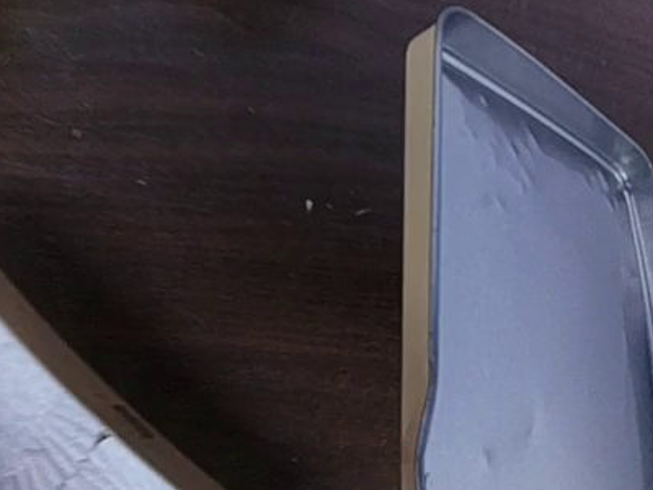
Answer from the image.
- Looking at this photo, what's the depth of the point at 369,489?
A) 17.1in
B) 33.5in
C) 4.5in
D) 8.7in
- D
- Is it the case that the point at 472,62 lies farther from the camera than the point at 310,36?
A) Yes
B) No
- B
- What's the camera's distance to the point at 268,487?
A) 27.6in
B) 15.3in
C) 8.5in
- C
